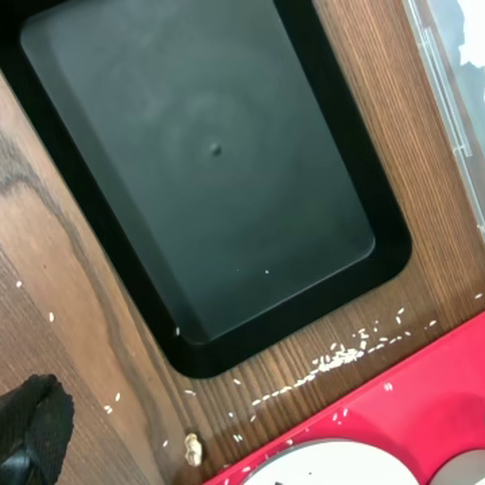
<question>If this photo were rotated 90 degrees counterclockwise, would the red tray at (415, 411) end up nearer the bottom or top?</question>
<answer>top</answer>
<question>Which side of the frame, left or right, is free of the red tray at (415, 411)?</question>
<answer>left</answer>
